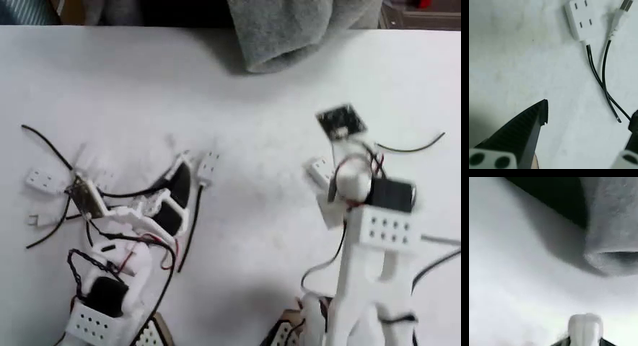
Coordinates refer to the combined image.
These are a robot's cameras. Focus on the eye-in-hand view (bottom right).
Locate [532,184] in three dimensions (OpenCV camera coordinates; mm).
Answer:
(-30, -112, 470)

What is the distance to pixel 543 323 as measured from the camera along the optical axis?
0.30 meters

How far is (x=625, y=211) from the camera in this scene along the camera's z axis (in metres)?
0.35

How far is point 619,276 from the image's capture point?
46.3cm

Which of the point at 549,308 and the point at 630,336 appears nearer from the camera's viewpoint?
the point at 549,308

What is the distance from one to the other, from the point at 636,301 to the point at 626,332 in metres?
0.09

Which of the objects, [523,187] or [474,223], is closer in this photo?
[474,223]

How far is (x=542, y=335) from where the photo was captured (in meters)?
0.28

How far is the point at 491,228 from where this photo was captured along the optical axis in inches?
13.86

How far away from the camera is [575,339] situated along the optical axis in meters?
0.12

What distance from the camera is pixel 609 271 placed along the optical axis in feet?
1.33

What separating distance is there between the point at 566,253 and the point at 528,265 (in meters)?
0.08

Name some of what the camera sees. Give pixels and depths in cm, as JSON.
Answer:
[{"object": "plug", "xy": [583, 339], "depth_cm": 12.1}]

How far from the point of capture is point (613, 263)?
1.300 feet

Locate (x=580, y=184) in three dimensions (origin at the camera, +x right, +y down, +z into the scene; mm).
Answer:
(40, -112, 458)

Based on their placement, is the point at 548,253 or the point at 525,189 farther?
the point at 525,189

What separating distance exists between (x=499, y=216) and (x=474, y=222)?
0.139ft

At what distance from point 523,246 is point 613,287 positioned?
143 millimetres
